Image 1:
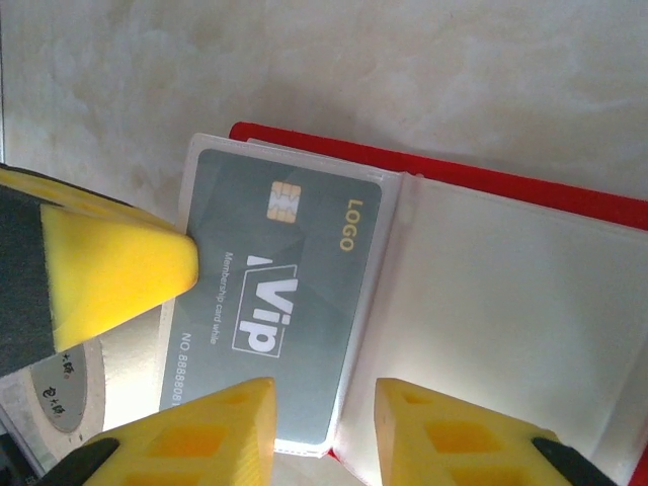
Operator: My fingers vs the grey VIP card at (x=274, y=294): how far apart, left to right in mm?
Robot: 15 millimeters left
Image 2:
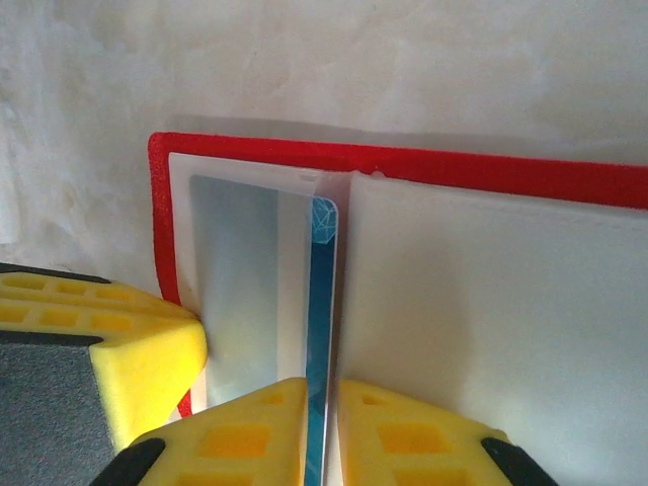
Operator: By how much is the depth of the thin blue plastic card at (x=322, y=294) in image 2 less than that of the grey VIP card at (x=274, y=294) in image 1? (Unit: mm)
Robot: 28 millimeters
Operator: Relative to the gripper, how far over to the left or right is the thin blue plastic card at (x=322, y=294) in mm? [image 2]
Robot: 1 millimeter left
